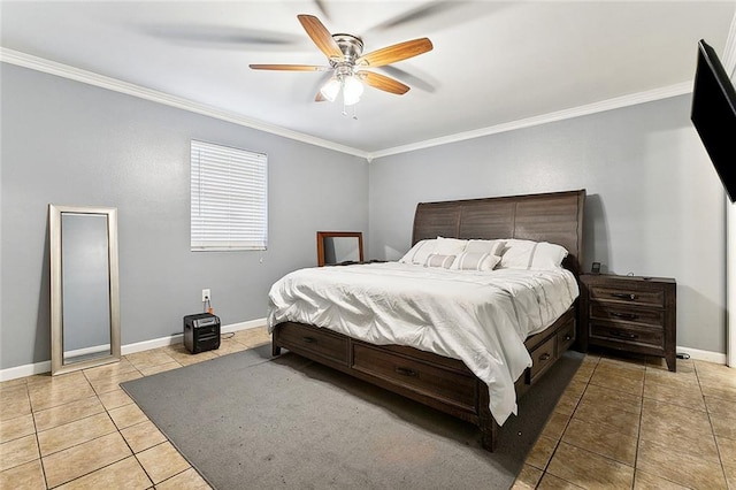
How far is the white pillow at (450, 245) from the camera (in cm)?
392.2
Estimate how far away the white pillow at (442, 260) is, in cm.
361.1
